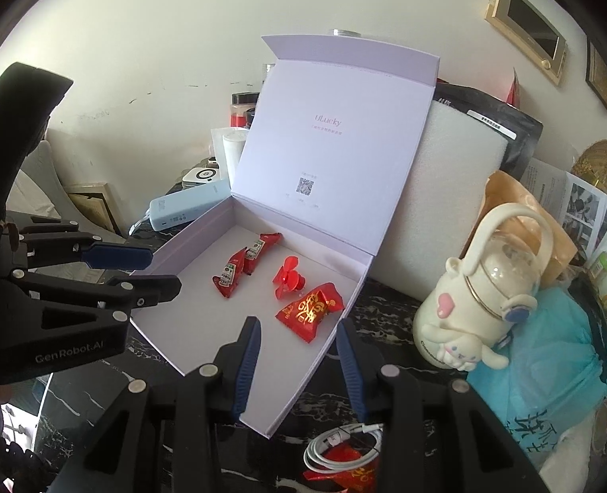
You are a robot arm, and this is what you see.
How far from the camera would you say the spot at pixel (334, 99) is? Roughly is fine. 11 in.
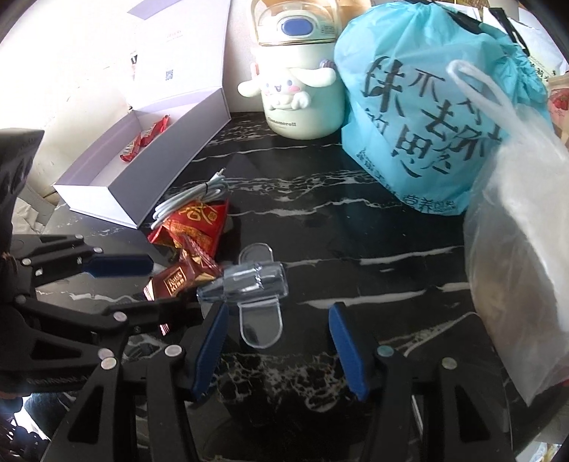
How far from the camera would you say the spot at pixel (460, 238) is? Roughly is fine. 6 in.
